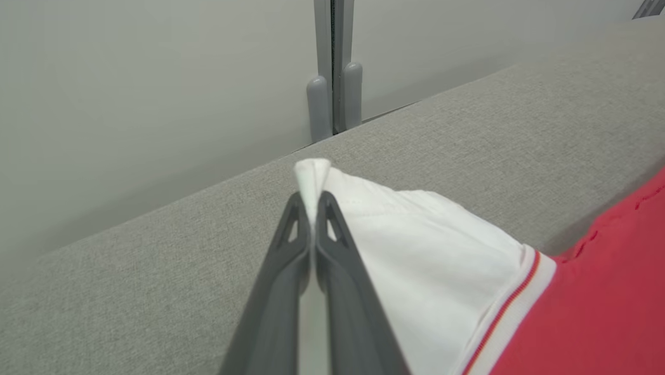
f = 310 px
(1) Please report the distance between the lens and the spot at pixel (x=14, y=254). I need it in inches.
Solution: About 19 inches from the camera.
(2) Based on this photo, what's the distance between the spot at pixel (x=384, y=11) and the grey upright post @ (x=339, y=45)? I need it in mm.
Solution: 92 millimeters
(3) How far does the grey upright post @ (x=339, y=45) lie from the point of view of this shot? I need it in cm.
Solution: Maybe 53 centimeters.
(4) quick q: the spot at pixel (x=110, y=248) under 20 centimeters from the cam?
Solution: No
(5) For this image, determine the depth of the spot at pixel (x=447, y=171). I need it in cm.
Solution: Roughly 26 centimeters from the viewpoint.
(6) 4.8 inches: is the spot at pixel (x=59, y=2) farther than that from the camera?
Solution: Yes
